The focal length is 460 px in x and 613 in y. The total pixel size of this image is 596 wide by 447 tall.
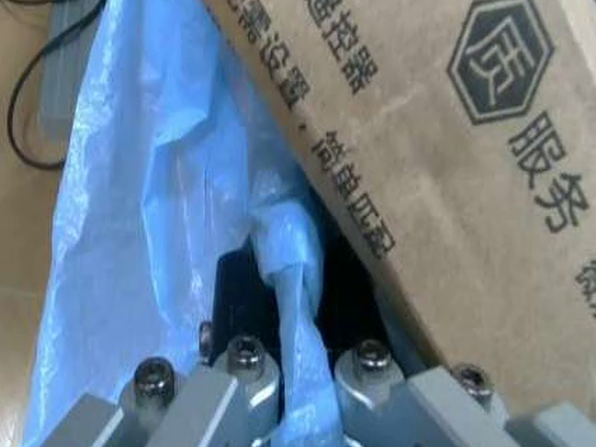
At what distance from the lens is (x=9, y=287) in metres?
0.582

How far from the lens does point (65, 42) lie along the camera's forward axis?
0.702 m

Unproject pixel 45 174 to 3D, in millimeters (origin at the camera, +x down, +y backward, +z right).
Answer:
(-57, -654, -386)

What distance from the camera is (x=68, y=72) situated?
2.240 feet

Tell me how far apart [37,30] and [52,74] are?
115 mm

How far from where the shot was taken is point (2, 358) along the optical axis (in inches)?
21.61

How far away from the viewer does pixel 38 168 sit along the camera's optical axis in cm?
65.1

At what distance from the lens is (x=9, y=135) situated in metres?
0.651

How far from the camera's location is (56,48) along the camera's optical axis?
69.4cm

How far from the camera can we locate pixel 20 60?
27.93 inches

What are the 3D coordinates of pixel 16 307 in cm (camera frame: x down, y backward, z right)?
(8.6, -57.5, -38.5)

